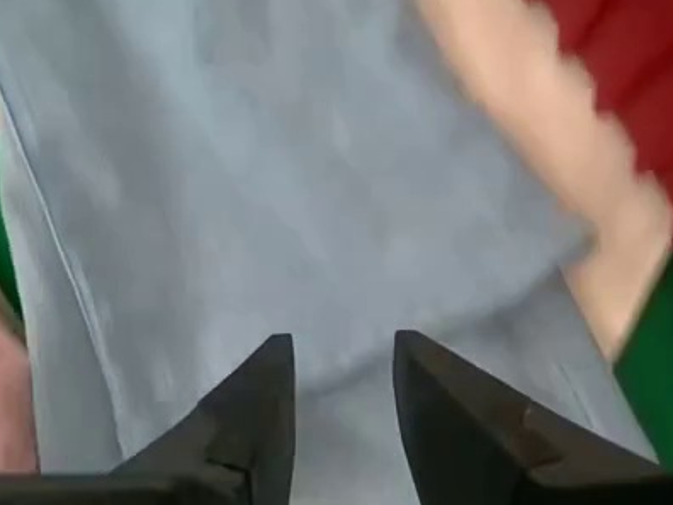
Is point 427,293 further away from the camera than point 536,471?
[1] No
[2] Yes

2

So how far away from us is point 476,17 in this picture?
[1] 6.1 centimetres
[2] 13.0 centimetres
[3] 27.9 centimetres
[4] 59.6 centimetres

3

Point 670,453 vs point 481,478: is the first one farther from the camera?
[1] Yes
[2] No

1

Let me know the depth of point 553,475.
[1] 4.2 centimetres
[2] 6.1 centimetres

2

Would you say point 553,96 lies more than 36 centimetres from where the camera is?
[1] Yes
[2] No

2

